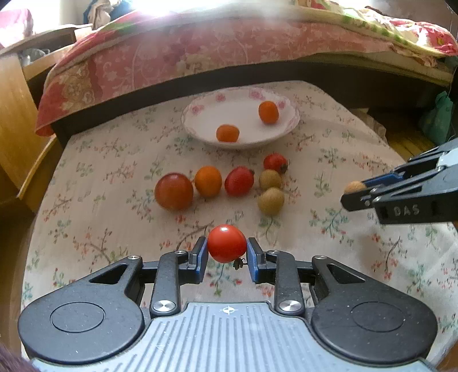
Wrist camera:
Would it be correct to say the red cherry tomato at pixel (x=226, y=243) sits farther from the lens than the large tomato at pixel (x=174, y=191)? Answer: no
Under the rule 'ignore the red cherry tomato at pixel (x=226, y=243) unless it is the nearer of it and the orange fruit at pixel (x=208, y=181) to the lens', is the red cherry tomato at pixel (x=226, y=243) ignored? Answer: no
